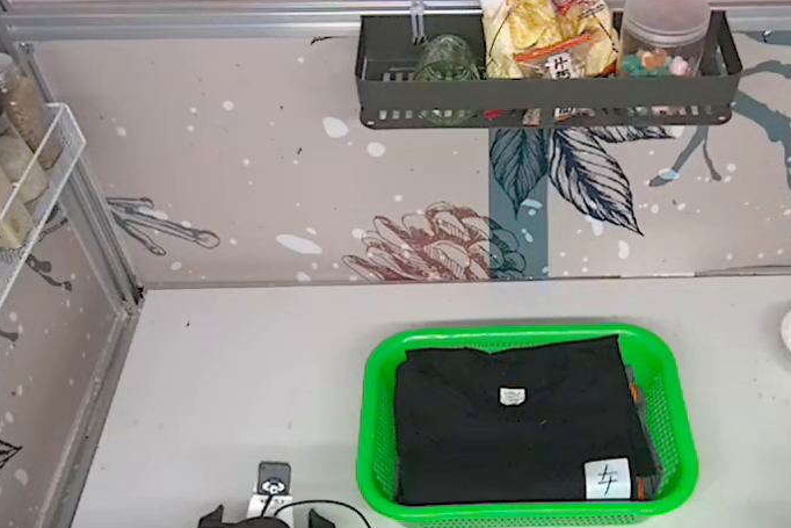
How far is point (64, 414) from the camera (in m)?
1.150
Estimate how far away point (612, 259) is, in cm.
126.1
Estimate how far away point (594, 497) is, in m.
0.932
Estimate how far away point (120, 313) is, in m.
1.269
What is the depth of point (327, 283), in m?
1.269
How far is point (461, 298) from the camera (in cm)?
123.7
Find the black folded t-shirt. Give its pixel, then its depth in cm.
(534, 421), 101.3 cm
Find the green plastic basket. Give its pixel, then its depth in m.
(662, 362), 1.030 m
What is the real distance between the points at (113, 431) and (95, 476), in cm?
6.9
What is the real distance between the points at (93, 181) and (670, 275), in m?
0.823
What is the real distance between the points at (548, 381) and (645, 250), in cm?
32.4
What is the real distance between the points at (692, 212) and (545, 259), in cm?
22.4
